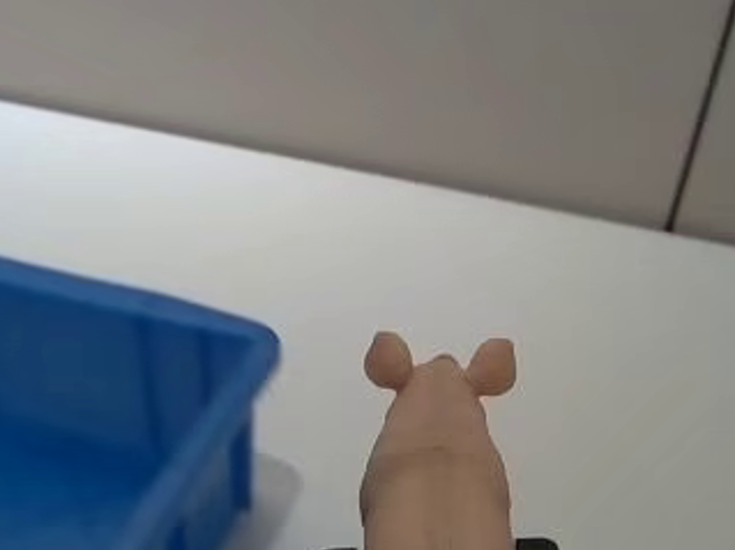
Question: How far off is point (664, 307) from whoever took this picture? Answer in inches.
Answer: Somewhere near 18.5 inches.

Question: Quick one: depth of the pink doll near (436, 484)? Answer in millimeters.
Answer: That's 164 millimeters.

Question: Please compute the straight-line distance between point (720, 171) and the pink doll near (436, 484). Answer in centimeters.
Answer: About 41.7 centimeters apart.

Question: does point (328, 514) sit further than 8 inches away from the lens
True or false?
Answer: true

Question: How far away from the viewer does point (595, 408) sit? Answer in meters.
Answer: Looks like 0.402 meters.

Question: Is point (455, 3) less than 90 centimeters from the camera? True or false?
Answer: true

